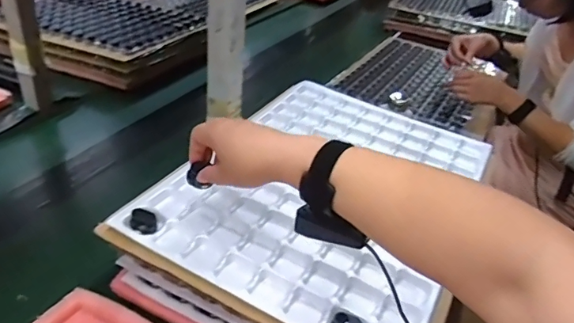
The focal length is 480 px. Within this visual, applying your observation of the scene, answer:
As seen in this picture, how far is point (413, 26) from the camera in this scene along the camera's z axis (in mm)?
1648

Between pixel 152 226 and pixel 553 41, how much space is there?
106.0 centimetres

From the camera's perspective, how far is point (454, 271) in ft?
1.125

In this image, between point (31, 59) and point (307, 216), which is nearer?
point (307, 216)

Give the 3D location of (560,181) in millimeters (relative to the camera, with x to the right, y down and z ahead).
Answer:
(655, 50, 1165)

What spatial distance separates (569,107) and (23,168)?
126.4 cm

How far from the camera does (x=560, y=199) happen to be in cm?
118.4

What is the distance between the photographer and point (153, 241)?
1.738ft

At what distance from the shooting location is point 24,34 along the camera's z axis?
877mm

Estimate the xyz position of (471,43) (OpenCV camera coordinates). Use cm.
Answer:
(47.0, -29.9, 124.1)

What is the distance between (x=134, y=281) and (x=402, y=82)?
93.3 centimetres

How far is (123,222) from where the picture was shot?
1.774 feet

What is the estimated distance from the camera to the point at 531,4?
1.160 m

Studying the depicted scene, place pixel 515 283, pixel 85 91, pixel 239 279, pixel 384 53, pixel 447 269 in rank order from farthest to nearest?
1. pixel 384 53
2. pixel 85 91
3. pixel 239 279
4. pixel 447 269
5. pixel 515 283

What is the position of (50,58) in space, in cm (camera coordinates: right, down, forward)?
(-55.9, -24.3, 112.5)

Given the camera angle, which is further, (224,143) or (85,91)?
(85,91)

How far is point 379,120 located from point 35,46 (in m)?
0.657

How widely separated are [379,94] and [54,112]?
74.4 centimetres

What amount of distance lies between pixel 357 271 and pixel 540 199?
2.860ft

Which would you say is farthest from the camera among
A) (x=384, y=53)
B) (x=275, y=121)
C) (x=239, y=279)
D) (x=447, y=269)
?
(x=384, y=53)

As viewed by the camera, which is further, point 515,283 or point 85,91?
point 85,91

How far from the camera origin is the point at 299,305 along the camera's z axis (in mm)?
494

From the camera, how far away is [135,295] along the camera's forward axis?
58.0 centimetres
